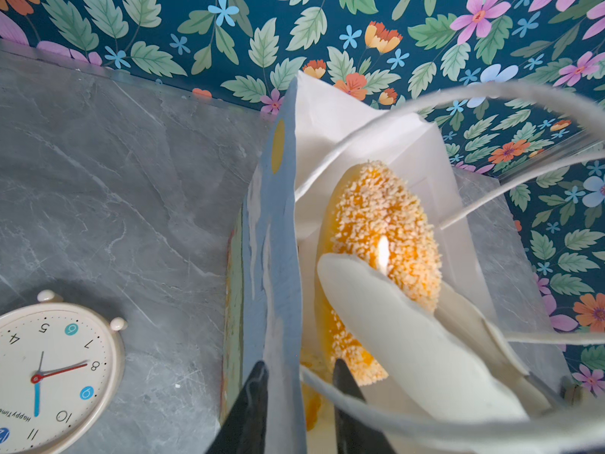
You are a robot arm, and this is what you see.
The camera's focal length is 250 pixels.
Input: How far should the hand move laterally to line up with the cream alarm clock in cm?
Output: 23.9 cm left.
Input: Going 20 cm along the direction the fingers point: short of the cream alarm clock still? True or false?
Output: False.
